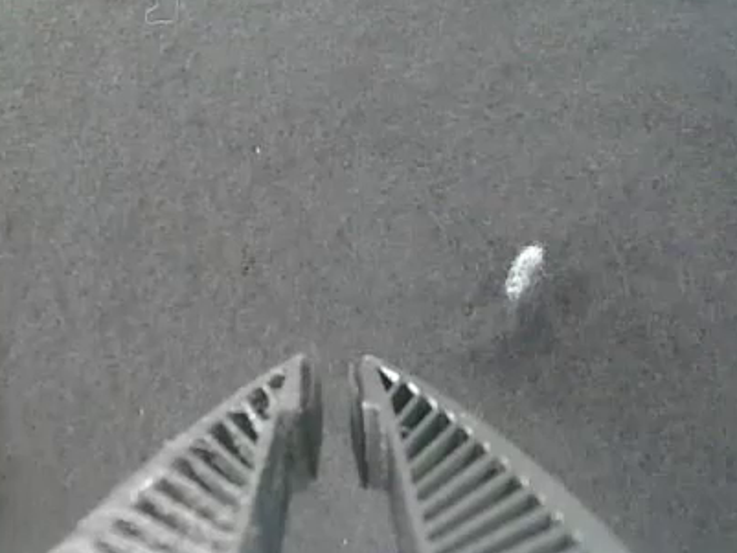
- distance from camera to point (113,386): 0.214 metres.
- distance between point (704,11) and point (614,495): 0.133 metres.
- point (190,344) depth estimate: 0.215 metres.
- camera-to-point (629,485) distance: 0.186 metres.
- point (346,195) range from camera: 0.223 metres.
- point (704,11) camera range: 0.226 metres.
